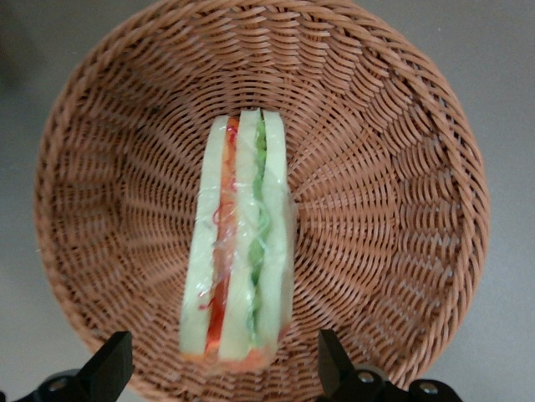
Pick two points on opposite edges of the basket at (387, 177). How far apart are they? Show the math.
Physical size ≈ 28.9 cm
Opposite edges: (35, 201), (488, 201)
Size in the image = 488 - 35 = 453 px
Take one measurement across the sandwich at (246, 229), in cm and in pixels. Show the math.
Physical size ≈ 14.7 cm
Opposite edges: (229, 370), (261, 110)
Size in the image = √((261 - 229)² + (370 - 110)²) = 262 px
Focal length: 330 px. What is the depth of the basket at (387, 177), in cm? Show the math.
Depth = focal length × physical size / size in the image = 330 × 28.9 / 453 = 21.1 cm
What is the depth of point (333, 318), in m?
0.250
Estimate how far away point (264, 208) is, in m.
0.168
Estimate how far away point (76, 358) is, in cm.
30.2
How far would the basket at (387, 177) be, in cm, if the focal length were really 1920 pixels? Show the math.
Depth = focal length × physical size / size in the image = 1920 × 28.9 / 453 = 122.5 cm
